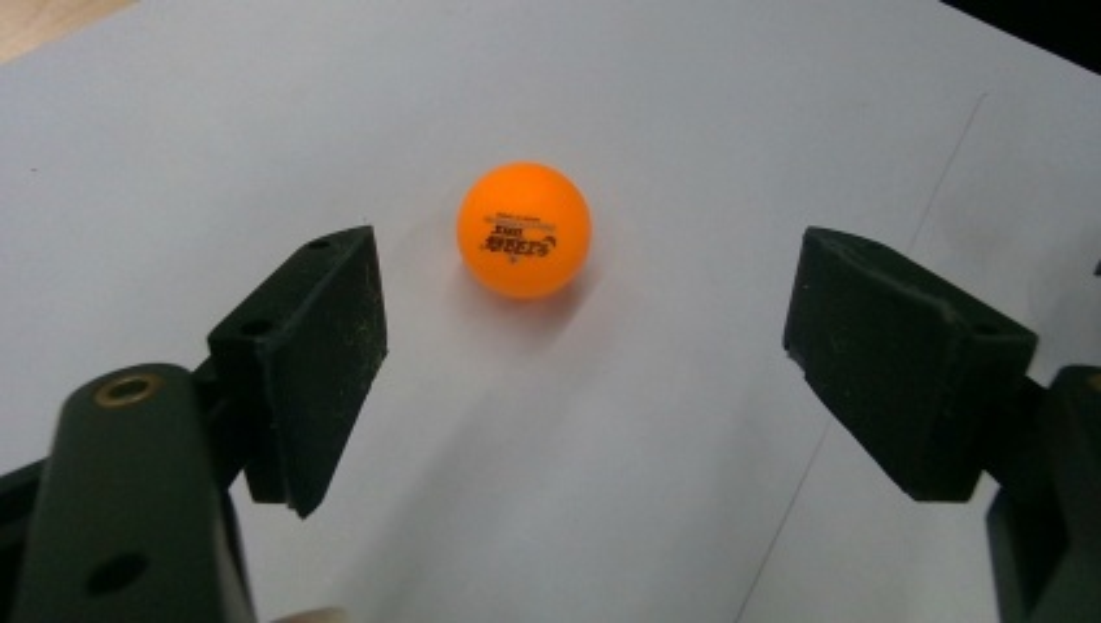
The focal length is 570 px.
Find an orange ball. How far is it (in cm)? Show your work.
Location: (525, 227)
Endpoints: (524, 164), (524, 297)
Size in the image = 297 − 164 = 133 px
Real size ≈ 3.7 cm
Depth = focal length × real size ÷ size in the image = 570 × 3.7 ÷ 133 = 15.9 cm
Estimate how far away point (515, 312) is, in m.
0.179
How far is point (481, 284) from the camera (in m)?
0.166
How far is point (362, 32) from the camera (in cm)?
23.3
